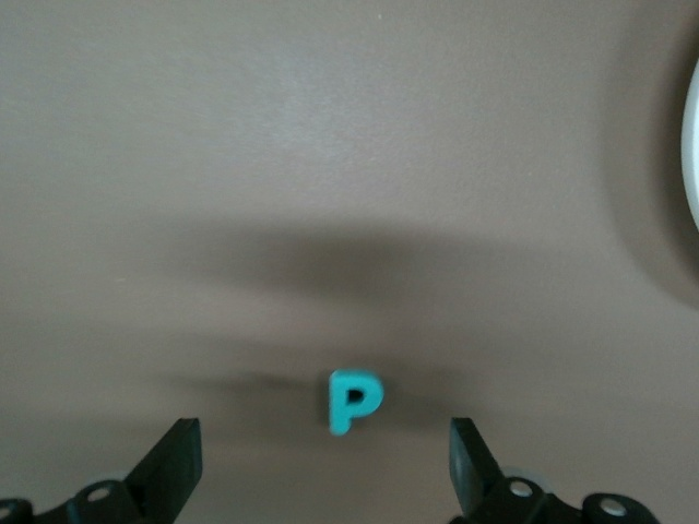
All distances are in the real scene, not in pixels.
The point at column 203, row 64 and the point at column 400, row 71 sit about 8.8 centimeters from each other.
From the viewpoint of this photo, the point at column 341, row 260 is 20.5 centimeters away.
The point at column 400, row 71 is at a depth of 19.0 centimeters.
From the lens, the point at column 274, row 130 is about 19.3 centimeters away.
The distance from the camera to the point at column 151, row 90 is 18.8 centimeters.
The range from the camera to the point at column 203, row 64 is 18.7 centimeters.
